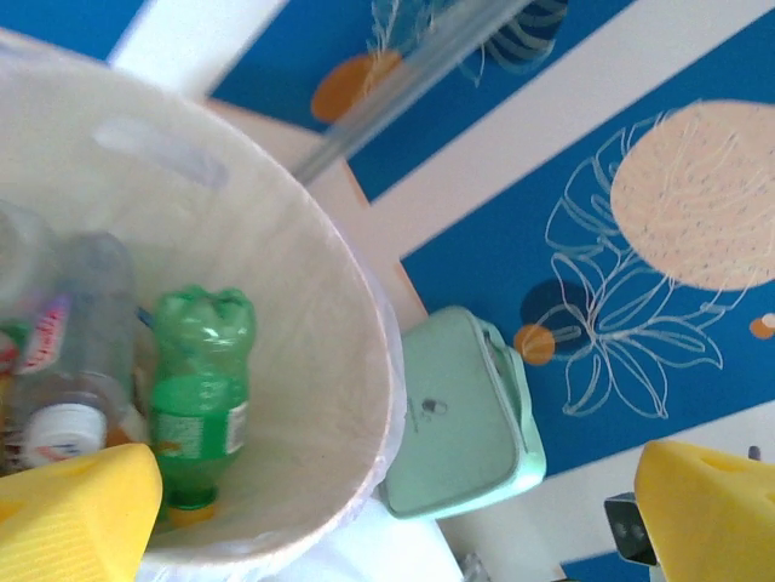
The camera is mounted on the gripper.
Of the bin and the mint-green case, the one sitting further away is the mint-green case.
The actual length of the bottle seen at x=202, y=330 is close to 14.3 centimeters.
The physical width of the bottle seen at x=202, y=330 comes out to 5.6 centimeters.
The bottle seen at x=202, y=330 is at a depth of 28.3 centimeters.
